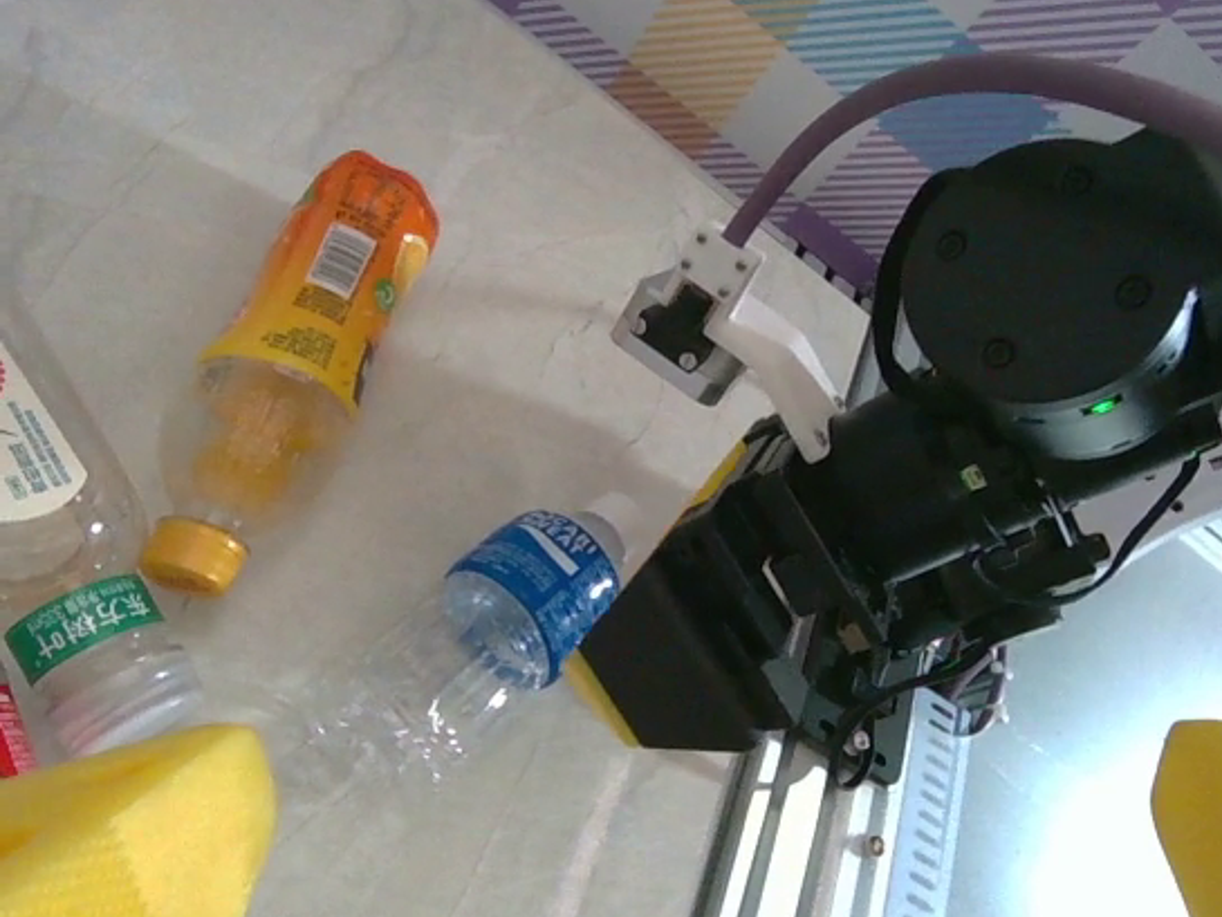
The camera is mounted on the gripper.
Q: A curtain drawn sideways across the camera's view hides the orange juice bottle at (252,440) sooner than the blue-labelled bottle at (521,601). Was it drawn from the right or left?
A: left
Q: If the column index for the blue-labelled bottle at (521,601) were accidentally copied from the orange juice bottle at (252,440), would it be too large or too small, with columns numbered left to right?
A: too small
